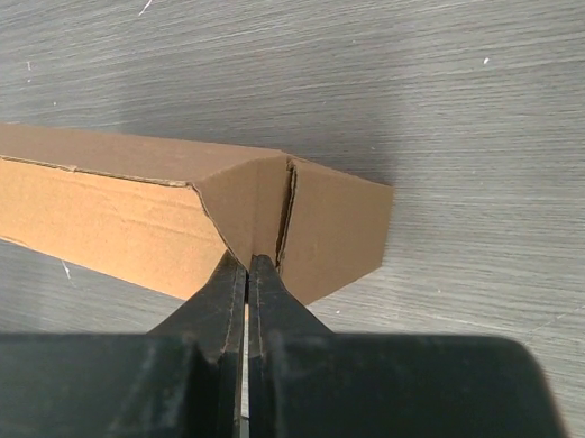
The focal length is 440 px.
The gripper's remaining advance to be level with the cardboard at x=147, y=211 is 0.035 m.
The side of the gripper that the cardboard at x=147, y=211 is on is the left.
